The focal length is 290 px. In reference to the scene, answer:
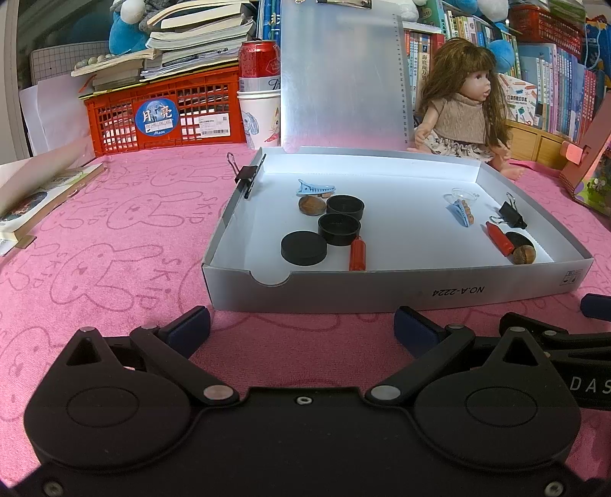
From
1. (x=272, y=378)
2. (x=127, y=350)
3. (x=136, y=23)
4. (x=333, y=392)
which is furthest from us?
(x=136, y=23)

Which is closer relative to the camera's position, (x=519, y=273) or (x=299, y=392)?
(x=299, y=392)

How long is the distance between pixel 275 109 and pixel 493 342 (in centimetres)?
43.2

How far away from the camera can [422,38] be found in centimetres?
40.8

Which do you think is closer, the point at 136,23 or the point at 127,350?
the point at 127,350

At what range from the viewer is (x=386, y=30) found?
1.290 feet

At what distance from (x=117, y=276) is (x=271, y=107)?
0.342 metres

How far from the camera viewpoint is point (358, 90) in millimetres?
420

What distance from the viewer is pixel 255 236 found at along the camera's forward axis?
224 millimetres

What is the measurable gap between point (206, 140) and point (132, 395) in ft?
1.703

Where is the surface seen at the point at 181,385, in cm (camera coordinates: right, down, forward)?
(-3.1, 3.7, 6.1)

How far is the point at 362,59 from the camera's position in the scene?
408mm

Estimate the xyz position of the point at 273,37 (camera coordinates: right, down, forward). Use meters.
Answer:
(-0.053, -0.356, 0.405)

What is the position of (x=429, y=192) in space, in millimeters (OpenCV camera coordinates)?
(143, -54, 299)

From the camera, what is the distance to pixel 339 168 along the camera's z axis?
33.5cm

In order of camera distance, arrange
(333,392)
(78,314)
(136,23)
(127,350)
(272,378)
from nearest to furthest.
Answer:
(333,392), (127,350), (272,378), (78,314), (136,23)

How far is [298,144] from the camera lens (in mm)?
424

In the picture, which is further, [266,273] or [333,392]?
[266,273]

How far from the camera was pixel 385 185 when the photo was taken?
0.311 m

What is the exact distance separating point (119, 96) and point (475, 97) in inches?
26.37

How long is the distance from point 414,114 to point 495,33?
33.4cm

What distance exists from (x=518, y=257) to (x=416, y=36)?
458 mm

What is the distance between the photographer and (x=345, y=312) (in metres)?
0.160
